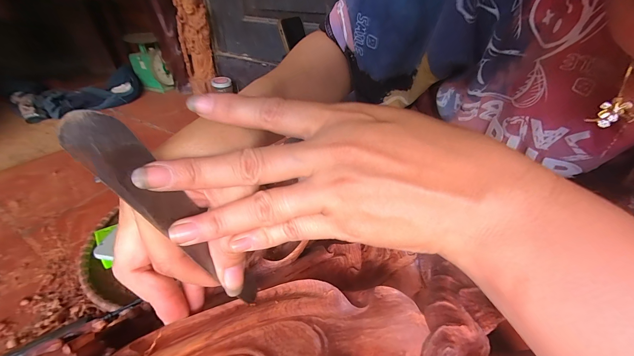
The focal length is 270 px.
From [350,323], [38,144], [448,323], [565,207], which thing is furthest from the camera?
[38,144]

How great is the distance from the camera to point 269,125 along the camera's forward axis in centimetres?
13.6

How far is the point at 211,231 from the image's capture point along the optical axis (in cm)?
13.3

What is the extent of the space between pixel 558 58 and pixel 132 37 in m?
1.222

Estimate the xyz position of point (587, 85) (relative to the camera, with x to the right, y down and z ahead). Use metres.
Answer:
(0.177, -0.061, 0.175)

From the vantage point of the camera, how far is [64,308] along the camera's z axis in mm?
402

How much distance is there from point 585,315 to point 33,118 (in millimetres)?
1212

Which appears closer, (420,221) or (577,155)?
(420,221)

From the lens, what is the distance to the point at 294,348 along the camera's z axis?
15.5 cm

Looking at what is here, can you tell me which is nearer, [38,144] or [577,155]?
[577,155]

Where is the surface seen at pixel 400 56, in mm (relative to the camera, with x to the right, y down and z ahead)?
(80, -118, 258)

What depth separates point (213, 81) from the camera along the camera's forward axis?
94.8 cm

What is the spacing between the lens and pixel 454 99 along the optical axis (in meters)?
0.268

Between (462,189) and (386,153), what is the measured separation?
33mm

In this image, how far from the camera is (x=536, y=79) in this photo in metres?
0.194

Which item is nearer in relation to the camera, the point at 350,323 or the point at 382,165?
the point at 382,165

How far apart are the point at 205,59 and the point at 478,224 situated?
3.511ft

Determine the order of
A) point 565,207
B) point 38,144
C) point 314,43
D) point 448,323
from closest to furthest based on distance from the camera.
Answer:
point 565,207 < point 448,323 < point 314,43 < point 38,144

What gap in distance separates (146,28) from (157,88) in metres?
0.215

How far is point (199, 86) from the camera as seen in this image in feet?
3.224

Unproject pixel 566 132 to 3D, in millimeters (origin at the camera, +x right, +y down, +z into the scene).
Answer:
(179, -33, 191)

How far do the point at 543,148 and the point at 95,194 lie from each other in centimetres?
78.1

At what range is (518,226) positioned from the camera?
98mm
